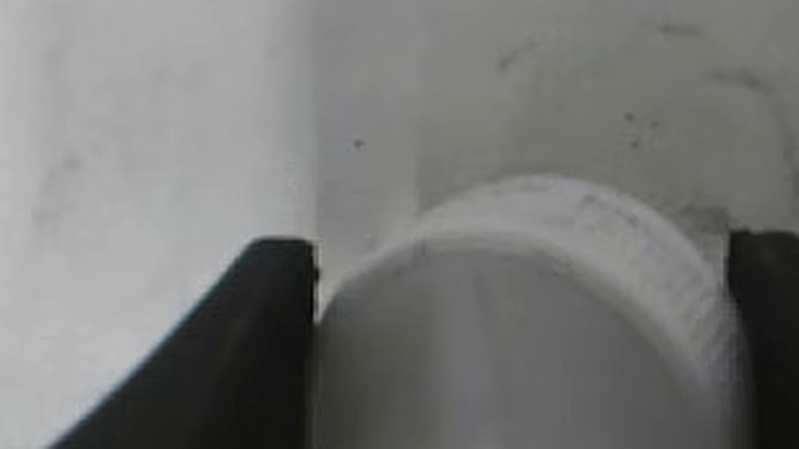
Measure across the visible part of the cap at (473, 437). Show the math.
Actual size ≈ 3.6 cm
Edge pixels: (312, 437), (745, 437)
Size in pixels = 745 - 312 = 433 px
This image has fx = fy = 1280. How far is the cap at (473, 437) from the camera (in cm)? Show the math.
Depth = focal length × actual size / size in pixels = 1280 × 3.6 / 433 = 10.6 cm
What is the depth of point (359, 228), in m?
0.136
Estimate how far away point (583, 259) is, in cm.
10.1
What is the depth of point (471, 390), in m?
0.102
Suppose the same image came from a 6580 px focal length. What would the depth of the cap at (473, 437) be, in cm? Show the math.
Depth = focal length × actual size / size in pixels = 6580 × 3.6 / 433 = 54.7 cm
